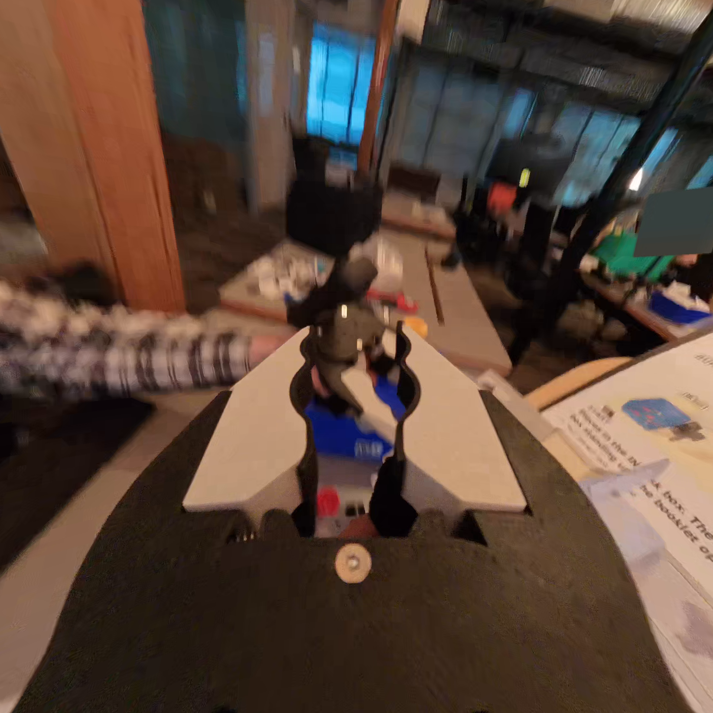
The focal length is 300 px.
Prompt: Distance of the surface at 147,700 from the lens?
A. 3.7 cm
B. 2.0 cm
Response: A.

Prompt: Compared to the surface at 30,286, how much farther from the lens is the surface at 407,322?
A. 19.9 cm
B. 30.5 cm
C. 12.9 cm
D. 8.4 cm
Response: B.

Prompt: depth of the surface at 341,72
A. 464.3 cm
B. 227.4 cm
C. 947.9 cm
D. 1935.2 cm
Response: A.

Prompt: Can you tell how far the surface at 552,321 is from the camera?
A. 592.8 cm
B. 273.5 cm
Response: B.

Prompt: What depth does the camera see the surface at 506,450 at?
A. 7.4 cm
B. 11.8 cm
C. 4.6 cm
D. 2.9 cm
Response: A.

